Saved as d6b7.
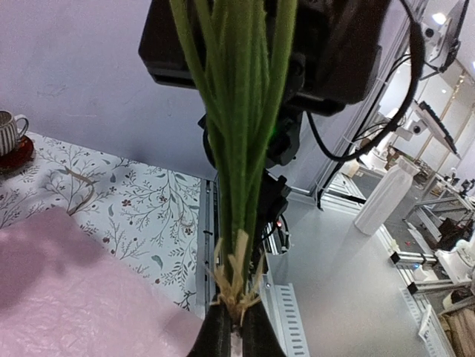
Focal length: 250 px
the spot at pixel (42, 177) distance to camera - 396 mm
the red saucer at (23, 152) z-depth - 402 mm
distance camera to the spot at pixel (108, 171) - 487 mm
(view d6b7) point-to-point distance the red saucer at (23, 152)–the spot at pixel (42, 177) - 85 mm
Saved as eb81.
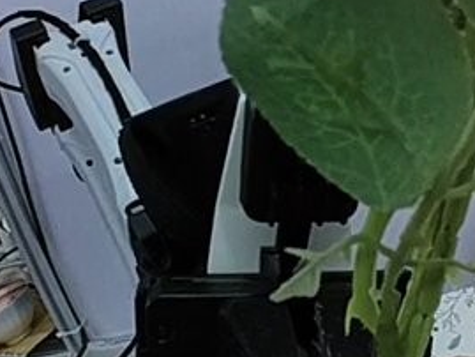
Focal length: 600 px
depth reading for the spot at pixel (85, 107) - 407 mm
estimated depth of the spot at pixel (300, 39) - 69 mm
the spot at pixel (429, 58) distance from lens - 66 mm
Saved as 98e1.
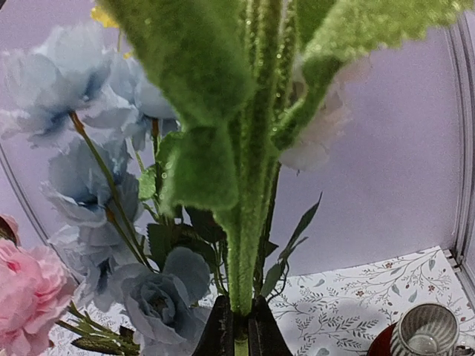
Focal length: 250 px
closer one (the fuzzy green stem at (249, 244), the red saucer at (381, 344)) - the fuzzy green stem
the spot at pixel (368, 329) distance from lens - 333 mm
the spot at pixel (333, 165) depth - 398 mm
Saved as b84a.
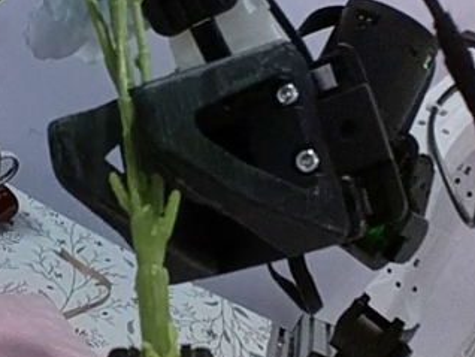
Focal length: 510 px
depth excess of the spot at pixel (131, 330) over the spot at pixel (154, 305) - 471 mm
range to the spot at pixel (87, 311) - 555 mm
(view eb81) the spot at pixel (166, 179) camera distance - 254 mm
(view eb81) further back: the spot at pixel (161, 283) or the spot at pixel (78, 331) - the spot at pixel (78, 331)
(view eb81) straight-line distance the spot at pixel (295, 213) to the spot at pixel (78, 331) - 697 mm
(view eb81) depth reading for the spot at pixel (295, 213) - 180 mm
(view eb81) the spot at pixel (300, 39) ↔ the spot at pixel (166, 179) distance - 189 mm
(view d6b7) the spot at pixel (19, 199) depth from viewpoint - 332 mm
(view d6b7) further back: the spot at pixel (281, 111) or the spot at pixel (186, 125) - the spot at pixel (186, 125)
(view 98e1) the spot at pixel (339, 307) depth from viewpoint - 399 mm
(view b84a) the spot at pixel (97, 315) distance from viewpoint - 554 mm
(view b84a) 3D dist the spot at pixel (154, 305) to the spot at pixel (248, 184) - 42 mm
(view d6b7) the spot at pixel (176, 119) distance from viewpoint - 573 mm
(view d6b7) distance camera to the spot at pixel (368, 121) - 582 mm
